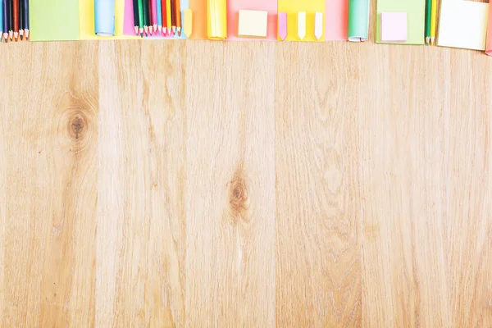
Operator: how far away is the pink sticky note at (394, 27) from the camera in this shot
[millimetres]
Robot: about 781 millimetres
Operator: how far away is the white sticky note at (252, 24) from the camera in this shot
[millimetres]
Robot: about 771 millimetres
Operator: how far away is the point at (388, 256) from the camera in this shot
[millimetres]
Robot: about 786 millimetres
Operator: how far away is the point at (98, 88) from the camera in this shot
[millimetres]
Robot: about 787 millimetres
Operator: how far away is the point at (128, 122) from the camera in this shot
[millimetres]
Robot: about 784 millimetres
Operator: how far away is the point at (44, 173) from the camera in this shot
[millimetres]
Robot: about 783 millimetres
